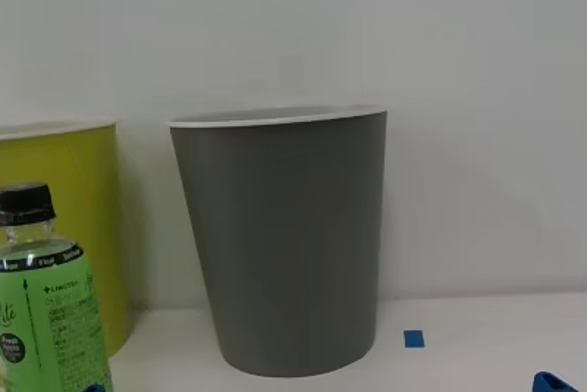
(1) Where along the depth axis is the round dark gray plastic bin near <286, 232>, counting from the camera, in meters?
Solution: 0.465 meters or so.
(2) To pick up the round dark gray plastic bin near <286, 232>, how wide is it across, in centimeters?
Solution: 16.3 centimeters wide.
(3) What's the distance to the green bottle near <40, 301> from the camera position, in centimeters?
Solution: I'd estimate 33.3 centimeters.
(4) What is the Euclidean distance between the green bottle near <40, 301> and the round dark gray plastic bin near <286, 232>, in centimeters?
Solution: Around 19.3 centimeters.
